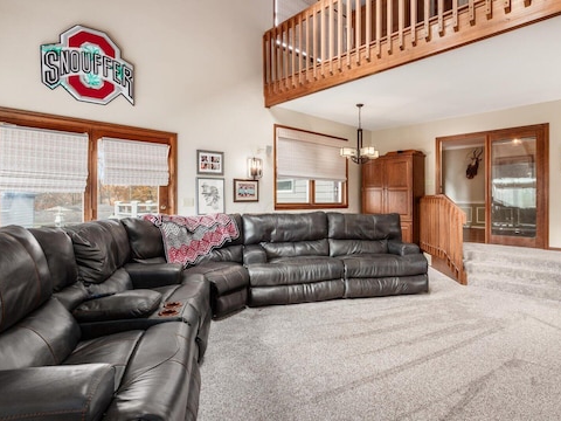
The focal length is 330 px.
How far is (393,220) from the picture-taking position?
499cm

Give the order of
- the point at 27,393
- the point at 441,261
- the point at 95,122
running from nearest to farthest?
the point at 27,393 → the point at 95,122 → the point at 441,261

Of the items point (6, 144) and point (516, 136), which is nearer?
point (6, 144)

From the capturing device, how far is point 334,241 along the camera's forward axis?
4.78 metres

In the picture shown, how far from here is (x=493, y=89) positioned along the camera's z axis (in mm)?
4584

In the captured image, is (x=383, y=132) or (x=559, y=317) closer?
(x=559, y=317)

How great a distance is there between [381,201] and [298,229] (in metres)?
2.99

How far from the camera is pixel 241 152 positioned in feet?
18.2

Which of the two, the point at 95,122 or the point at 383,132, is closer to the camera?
the point at 95,122

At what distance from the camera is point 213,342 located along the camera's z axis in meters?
2.92

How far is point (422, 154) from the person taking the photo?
6.58 metres

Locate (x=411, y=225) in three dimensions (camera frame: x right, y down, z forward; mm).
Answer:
(2655, 294, 6371)

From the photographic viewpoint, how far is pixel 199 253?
402 cm

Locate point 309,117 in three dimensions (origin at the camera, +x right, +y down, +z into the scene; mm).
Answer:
(590, -1830, 6471)

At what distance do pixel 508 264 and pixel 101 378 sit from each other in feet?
17.4

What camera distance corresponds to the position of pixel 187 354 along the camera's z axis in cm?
172

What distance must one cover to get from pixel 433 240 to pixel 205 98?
456 cm

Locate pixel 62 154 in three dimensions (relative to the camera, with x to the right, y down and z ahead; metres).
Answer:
(-2.42, -0.62, 4.00)

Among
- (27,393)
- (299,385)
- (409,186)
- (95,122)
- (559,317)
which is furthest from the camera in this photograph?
(409,186)

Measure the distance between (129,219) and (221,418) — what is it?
97.2 inches

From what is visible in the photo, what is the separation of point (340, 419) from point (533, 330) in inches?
91.8

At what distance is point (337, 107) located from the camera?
5843 millimetres

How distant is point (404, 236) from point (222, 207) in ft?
12.0
